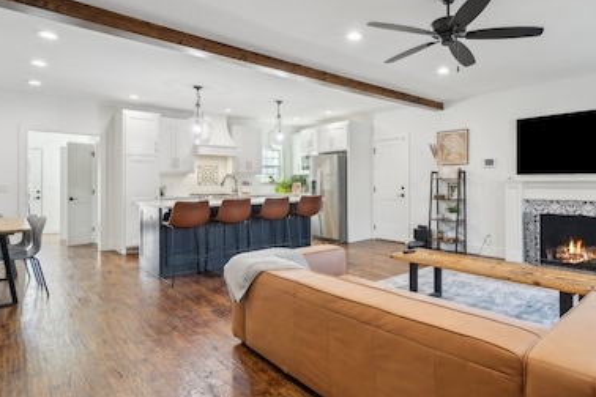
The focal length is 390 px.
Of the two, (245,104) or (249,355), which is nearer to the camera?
(249,355)

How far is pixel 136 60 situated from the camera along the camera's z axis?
15.7 feet

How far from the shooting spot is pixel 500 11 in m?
2.84

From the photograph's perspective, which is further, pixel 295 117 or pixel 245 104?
pixel 295 117

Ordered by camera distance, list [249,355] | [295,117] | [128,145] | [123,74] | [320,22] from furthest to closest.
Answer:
[295,117] → [128,145] → [123,74] → [320,22] → [249,355]

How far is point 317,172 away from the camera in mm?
8169

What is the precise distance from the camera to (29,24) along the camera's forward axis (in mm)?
3861

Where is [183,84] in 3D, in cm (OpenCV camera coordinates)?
(-153, -165, 584)

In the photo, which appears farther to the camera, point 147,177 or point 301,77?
point 147,177

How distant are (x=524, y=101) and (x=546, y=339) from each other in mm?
5027

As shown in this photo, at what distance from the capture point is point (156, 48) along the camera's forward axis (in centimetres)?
427

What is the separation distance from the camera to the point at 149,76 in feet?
17.9

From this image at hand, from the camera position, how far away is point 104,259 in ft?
22.0

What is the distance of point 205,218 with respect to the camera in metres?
5.05

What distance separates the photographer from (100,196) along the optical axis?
24.3 ft

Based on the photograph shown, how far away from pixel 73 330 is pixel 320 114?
596 centimetres

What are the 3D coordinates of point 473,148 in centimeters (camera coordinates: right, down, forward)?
(293, -83, 592)

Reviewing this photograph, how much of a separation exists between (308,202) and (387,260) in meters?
1.50

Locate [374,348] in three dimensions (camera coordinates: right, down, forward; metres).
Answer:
(0.35, 0.65, 1.69)

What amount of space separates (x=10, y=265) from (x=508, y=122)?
6.25 metres

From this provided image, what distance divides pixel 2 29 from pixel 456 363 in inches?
185

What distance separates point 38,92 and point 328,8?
18.2ft

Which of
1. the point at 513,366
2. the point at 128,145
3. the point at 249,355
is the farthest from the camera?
the point at 128,145
